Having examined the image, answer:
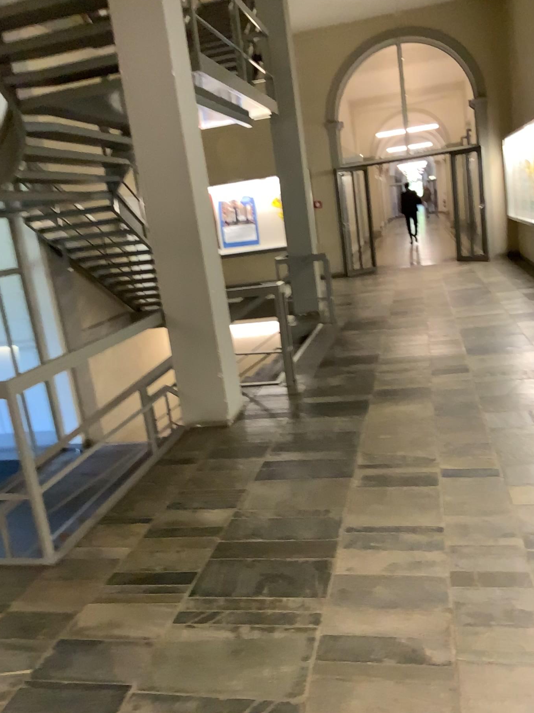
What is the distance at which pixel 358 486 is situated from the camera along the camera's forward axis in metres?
3.32

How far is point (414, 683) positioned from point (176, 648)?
2.76 ft

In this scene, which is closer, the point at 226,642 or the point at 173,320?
the point at 226,642

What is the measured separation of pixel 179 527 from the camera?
3152 mm

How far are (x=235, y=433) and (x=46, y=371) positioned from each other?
1.59 m

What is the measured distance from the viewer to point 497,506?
2.91 m

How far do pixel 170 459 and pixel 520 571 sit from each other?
233cm

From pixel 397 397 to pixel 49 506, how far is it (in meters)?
2.53

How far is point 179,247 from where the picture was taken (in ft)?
14.3

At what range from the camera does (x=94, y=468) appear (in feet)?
12.3

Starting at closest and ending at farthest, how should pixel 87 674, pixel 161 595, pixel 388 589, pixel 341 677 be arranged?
pixel 341 677
pixel 87 674
pixel 388 589
pixel 161 595

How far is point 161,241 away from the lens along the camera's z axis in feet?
14.2

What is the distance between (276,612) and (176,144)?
314 centimetres

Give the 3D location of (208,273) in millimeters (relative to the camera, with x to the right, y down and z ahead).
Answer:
(-418, -591, 4486)

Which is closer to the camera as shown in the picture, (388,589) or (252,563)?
(388,589)

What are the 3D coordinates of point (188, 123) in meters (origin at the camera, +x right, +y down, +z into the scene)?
(-0.55, -1.61, 4.33)

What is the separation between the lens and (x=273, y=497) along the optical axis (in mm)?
3331

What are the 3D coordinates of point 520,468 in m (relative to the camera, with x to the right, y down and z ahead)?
(1.33, 0.59, 3.27)

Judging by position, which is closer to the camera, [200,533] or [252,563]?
[252,563]

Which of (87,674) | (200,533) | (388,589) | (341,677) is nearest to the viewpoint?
(341,677)

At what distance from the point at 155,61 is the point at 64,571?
324cm

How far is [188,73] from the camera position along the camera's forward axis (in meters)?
4.41

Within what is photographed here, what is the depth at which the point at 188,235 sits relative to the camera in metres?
4.34
